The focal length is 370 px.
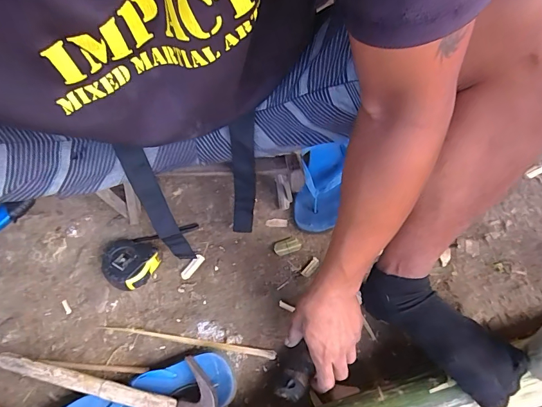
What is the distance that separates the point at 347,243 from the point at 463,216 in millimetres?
134

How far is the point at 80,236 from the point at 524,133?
672 mm

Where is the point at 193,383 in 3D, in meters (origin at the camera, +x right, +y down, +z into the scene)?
(-0.108, 0.250, 0.520)

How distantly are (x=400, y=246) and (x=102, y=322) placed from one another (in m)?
0.469

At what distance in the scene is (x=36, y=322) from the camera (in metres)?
0.607

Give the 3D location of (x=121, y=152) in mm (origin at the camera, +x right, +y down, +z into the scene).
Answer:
(-182, -62, 457)

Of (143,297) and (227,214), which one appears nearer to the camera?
(143,297)

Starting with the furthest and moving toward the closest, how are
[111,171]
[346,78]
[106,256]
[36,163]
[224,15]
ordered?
[106,256] > [111,171] > [36,163] > [346,78] > [224,15]

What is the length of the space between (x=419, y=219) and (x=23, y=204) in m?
0.667

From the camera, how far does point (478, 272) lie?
606 mm

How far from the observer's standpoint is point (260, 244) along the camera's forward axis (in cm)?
66.2

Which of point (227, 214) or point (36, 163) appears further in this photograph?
point (227, 214)

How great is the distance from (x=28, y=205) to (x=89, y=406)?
38.0 centimetres

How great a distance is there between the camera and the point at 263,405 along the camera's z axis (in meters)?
0.527

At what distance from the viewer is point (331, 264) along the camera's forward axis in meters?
0.409

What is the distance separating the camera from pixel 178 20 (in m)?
0.242

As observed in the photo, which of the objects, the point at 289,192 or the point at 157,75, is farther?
the point at 289,192

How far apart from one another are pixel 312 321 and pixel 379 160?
23.0 centimetres

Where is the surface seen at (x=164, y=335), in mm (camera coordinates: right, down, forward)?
(-163, 202, 576)

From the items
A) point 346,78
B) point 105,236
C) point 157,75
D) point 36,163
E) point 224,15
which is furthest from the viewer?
point 105,236

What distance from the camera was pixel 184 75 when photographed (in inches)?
11.73

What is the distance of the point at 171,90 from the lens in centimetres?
30.3

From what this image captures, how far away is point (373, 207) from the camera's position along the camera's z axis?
1.093 feet
